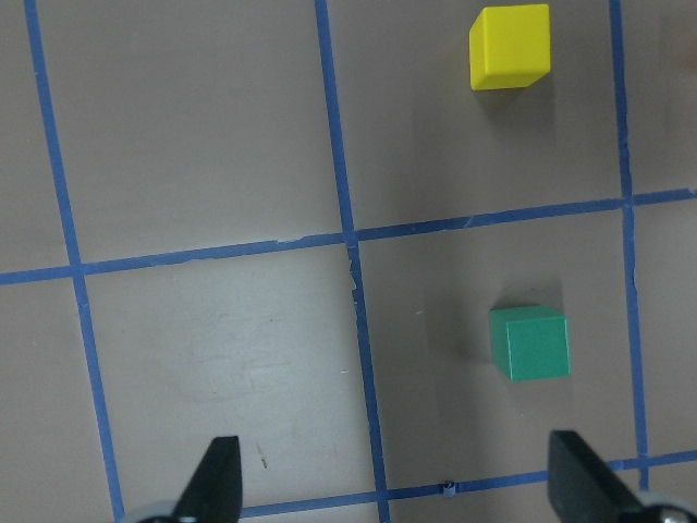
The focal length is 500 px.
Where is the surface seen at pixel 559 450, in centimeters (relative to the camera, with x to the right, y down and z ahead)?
(5.6, 5.1, 13.7)

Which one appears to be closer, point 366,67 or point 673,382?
point 366,67

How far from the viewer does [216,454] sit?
13.2 cm

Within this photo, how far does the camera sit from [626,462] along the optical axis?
460 millimetres

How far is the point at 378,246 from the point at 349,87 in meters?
0.136

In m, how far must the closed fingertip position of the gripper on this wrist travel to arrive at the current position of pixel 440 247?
0.295

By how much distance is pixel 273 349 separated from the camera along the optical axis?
44.6 centimetres

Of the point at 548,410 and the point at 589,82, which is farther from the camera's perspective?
the point at 548,410

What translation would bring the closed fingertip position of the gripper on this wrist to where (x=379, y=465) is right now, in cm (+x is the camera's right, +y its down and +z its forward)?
(1.3, 12.6, 29.8)

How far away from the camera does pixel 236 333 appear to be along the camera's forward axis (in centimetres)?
44.5

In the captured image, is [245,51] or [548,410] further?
[548,410]

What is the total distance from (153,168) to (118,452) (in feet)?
0.840

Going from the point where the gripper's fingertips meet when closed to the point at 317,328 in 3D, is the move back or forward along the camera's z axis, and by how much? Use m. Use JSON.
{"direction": "forward", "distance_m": 0.285}

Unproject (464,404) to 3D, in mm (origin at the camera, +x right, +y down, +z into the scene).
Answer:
(101, 127, 453)

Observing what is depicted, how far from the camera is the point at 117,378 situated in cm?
44.8

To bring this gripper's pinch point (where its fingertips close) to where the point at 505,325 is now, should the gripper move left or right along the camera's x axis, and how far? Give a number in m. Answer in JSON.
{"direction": "right", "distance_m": 0.110}

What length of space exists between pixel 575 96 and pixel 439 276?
0.624 feet

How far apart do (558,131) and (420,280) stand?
0.564 feet

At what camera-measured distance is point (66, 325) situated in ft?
1.452

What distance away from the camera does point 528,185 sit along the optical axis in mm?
434

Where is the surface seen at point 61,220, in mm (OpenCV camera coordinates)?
(-249, -37, 433)

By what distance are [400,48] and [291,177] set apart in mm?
140

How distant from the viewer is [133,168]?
429 millimetres

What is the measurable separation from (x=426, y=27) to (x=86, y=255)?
0.348 metres

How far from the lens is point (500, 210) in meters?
0.436
